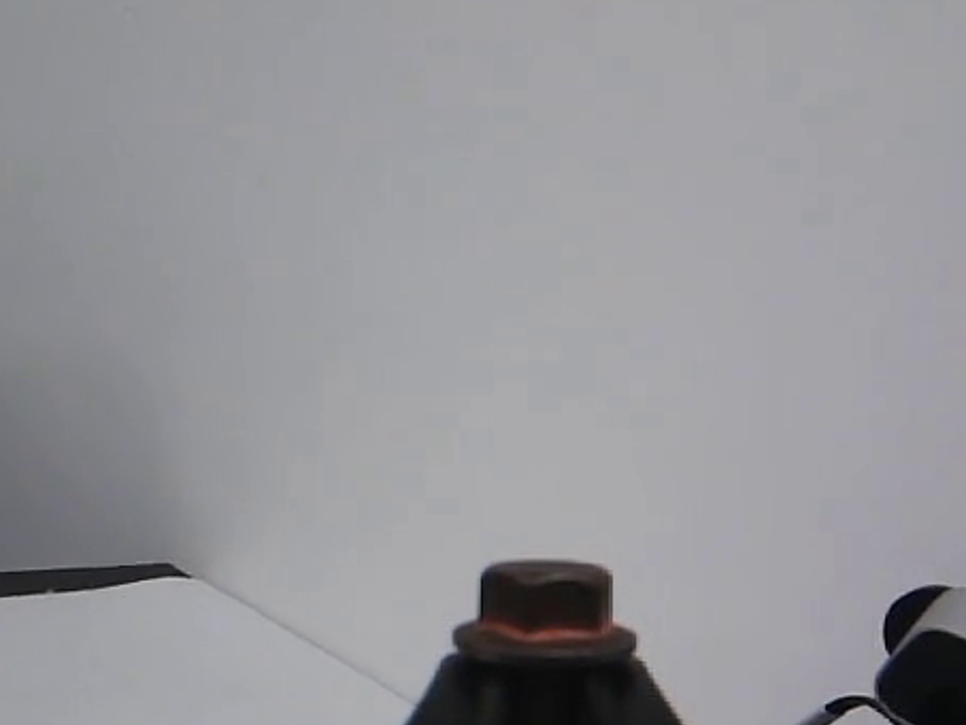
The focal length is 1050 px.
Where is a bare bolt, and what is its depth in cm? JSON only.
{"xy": [543, 602], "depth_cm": 11.0}
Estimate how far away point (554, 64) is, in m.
0.733
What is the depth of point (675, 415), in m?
0.700
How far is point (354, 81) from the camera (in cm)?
81.9
